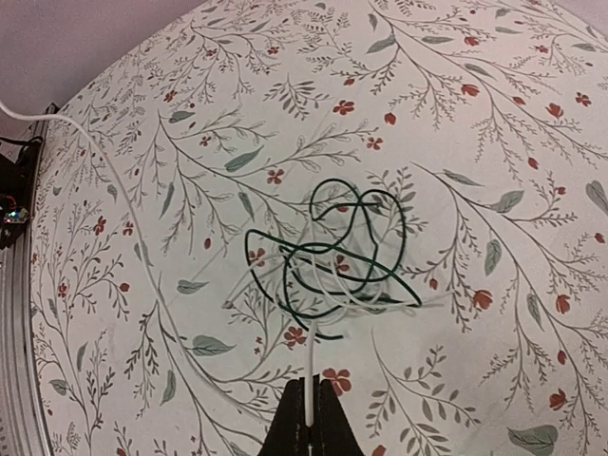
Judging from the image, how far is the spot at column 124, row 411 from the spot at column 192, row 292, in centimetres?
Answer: 11 centimetres.
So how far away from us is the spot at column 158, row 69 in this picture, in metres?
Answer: 0.37 metres.
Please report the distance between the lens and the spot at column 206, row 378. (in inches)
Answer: 7 inches.
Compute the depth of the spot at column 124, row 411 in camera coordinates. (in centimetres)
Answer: 19 centimetres.
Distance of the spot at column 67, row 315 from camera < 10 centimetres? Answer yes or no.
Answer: No.
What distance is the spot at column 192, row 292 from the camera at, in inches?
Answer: 8 inches.
